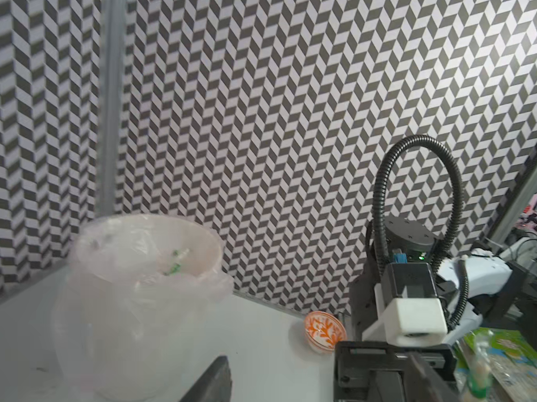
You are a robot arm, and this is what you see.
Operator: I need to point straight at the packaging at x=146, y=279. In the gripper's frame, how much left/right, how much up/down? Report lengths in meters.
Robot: left 0.194, then down 0.127
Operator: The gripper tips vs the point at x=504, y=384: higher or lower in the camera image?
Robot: higher
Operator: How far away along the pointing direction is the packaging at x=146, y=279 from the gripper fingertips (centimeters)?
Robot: 19.1
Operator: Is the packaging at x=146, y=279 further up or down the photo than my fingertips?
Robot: up
